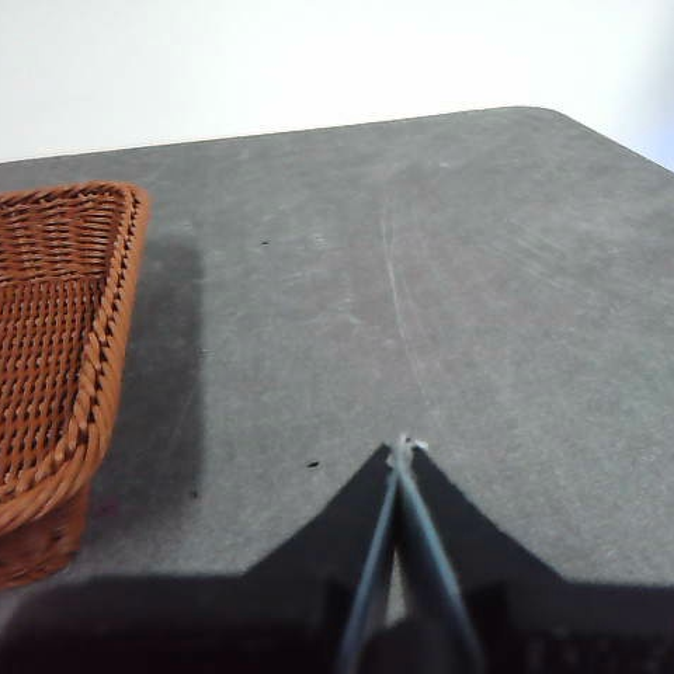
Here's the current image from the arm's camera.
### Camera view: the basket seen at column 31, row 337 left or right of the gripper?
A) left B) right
A

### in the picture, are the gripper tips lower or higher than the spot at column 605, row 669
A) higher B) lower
A

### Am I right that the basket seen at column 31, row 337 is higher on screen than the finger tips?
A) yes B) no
A

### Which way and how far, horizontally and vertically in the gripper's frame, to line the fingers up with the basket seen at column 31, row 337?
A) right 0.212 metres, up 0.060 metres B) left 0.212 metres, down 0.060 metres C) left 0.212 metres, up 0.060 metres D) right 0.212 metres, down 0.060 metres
B

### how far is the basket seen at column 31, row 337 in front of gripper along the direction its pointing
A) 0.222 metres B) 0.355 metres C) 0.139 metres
A

